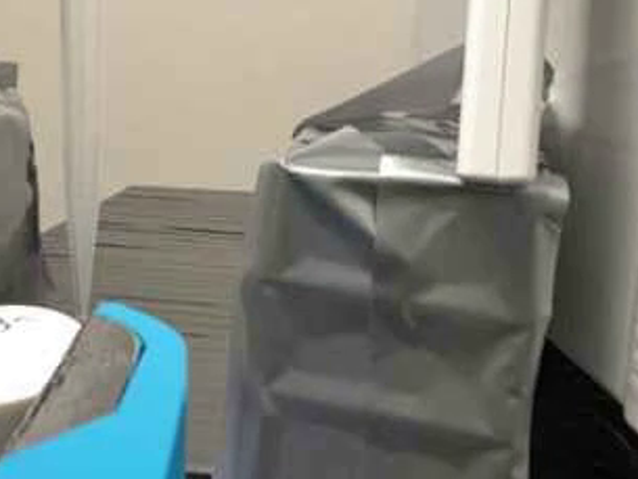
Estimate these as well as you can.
Please report the distance between the lens and the point at (593, 467). Answer in centimeters.
Answer:
Roughly 32.5 cm.
Along the viewing direction, how far away is the point at (327, 210)? Answer in centimeters.
Answer:
Roughly 25.3 cm from the viewpoint.
Which one is more in the foreground, the point at (586, 109) or the point at (503, 411)?
Answer:
The point at (503, 411) is in front.
What distance is there between the point at (304, 323) and the point at (503, 411)? Answer in centimeters.
Answer:
6.1 cm or so.
